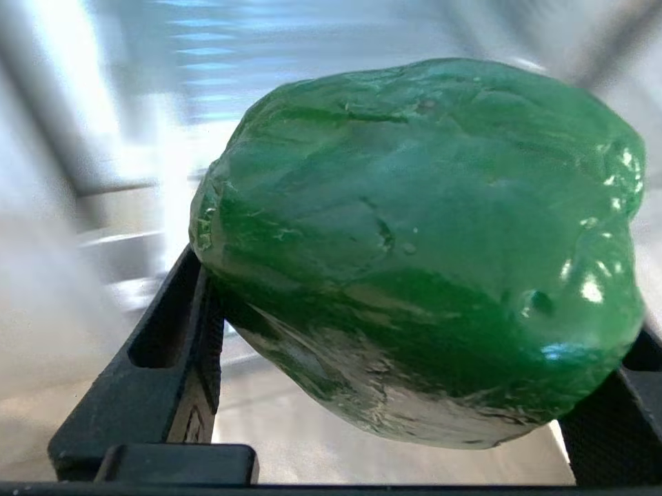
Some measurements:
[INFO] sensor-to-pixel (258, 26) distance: 38.4 cm
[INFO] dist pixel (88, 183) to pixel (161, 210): 7.4 cm
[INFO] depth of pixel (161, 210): 47.4 cm
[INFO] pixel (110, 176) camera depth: 45.8 cm
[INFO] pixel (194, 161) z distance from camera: 48.2 cm
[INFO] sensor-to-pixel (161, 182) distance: 48.3 cm
